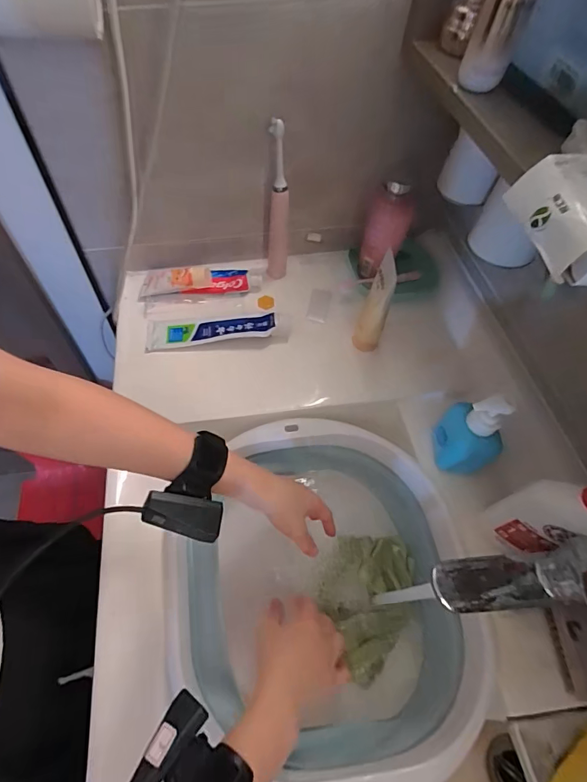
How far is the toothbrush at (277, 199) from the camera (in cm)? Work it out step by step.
Edge pixels: (280, 118), (277, 280)
True size across the view ~ 23.5 cm
Size in pixels = sqrt((280 - 277)**2 + (280 - 118)**2) = 162 px
Focal length ~ 420 px
Distance = focal length * true size / size in pixels = 420 * 23.5 / 162 = 60.9 cm
